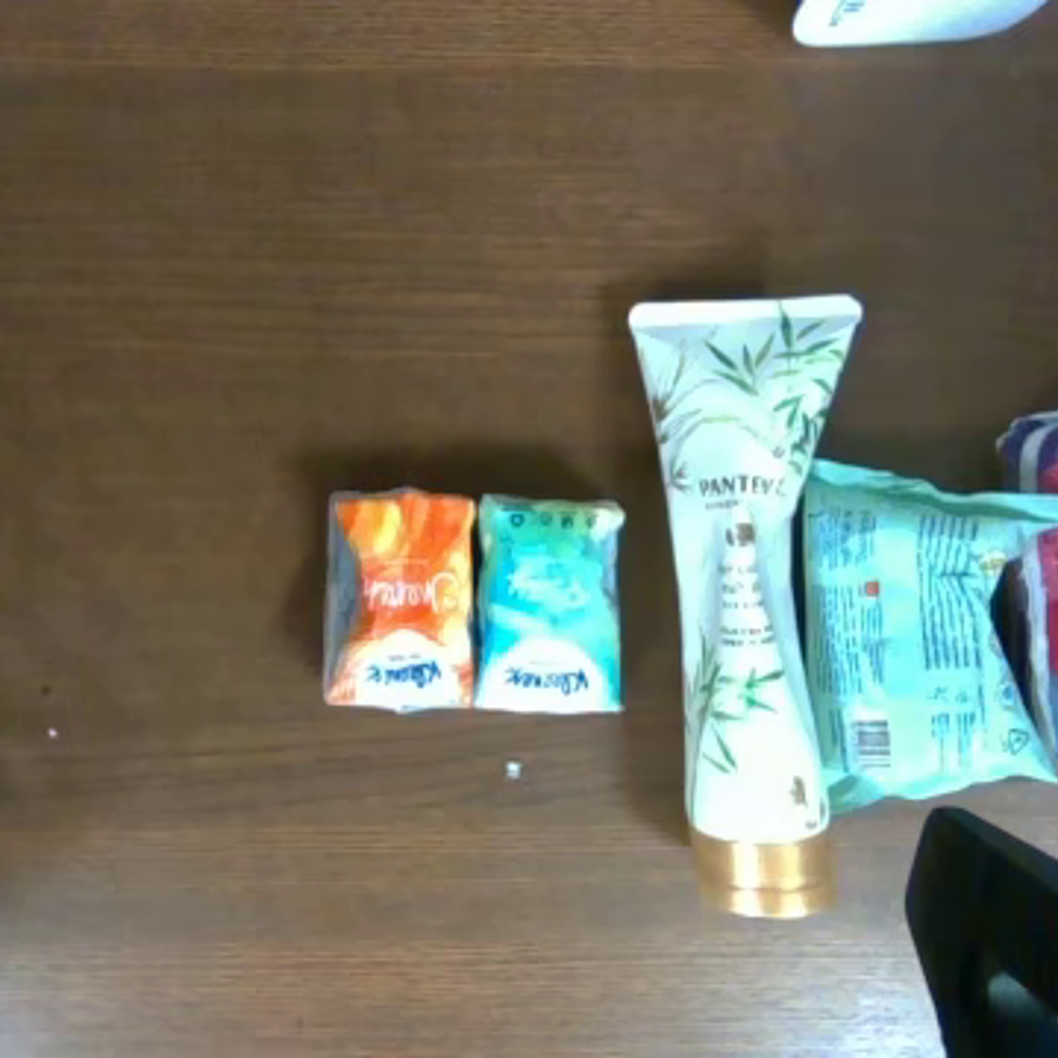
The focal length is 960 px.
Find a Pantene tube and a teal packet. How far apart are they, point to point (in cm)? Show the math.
Pantene tube: at (742, 357), depth ≈ 32.2 cm
Teal packet: at (924, 721), depth ≈ 33.1 cm
Gap across the image ≈ 14.2 cm
Depth gap = 33.1 − 32.2 = 0.9 cm
Total distance = √(gap across the image² + depth gap²) = √(14.2² + 0.9²) = 14.2 cm
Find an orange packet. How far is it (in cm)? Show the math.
Location: (401, 589)
Opposite edges: (397, 709), (401, 492)
Size in the image = √((401 − 397)² + (709 − 492)²) = 217 px
Actual size ≈ 7.5 cm
Depth = focal length × actual size / size in the image = 960 × 7.5 / 217 = 33.2 cm
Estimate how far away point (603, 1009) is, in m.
0.37
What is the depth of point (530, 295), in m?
0.35
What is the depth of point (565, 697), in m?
0.33
